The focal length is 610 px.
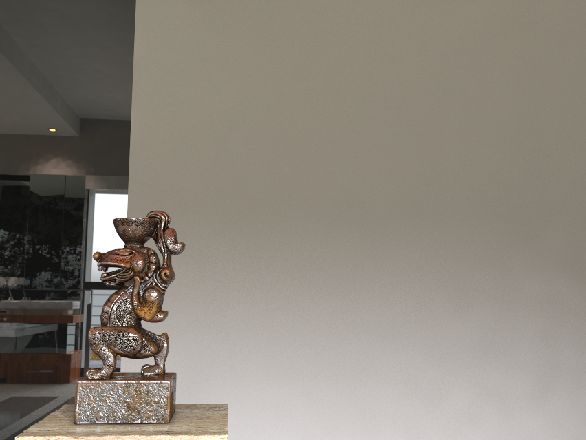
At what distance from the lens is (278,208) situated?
282cm

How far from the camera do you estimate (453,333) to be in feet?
9.27

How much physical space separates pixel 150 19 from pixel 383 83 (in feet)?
3.74

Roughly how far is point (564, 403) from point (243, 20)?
7.68 feet

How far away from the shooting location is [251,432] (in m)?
2.68

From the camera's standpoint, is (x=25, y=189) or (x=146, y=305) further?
(x=25, y=189)

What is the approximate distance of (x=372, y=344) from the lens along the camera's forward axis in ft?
9.12

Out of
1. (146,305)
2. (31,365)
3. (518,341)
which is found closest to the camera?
(146,305)

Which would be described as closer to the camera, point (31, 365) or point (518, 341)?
point (31, 365)

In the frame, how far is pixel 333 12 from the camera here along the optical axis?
2967 mm

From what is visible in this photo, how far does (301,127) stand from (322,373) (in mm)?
1140

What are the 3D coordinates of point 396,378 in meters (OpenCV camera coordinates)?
(0.47, 0.72, 2.77)

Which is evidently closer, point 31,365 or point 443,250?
point 31,365

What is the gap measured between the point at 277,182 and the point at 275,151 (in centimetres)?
15

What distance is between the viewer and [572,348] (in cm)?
287

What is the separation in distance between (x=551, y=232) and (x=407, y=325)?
837mm

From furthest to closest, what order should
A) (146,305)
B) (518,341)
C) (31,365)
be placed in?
1. (518,341)
2. (31,365)
3. (146,305)

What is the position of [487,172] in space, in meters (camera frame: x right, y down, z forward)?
(0.93, -0.23, 2.94)

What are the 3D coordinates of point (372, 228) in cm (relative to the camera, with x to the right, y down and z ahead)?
(37, 4, 285)

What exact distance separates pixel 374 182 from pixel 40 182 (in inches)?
60.0

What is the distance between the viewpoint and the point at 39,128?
2752 mm

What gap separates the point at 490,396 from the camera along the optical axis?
9.21 ft

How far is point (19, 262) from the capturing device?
2671 mm
